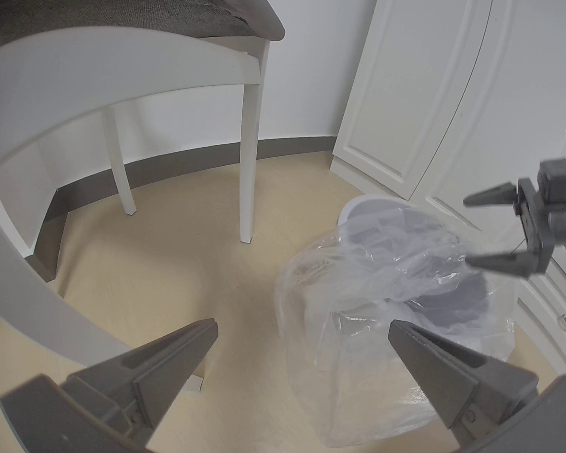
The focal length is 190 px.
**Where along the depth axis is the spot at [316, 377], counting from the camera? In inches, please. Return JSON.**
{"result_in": 10.4}

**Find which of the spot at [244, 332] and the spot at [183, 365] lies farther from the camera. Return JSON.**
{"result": "spot at [244, 332]"}

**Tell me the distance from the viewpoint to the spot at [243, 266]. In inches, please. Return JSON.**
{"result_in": 16.6}

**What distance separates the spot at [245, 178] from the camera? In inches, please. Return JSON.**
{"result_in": 14.0}

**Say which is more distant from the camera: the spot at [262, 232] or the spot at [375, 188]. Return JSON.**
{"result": "spot at [375, 188]"}

